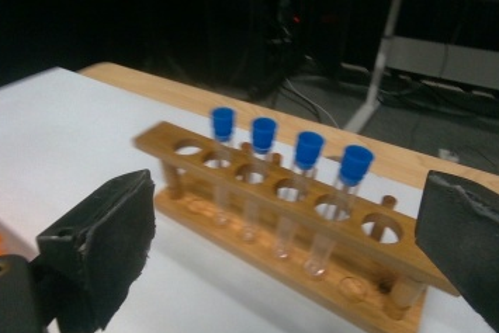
**Scanning the picture right to left like Arabic text, which would you reach first, the blue-capped tube @ (222, 114) or the blue cap @ (309, 145)?**
the blue cap

**Suppose the frame gets spun around a half turn. Would the blue-capped tube @ (222, 114) then be to the right or left of the blue cap @ (309, 145)?**
right

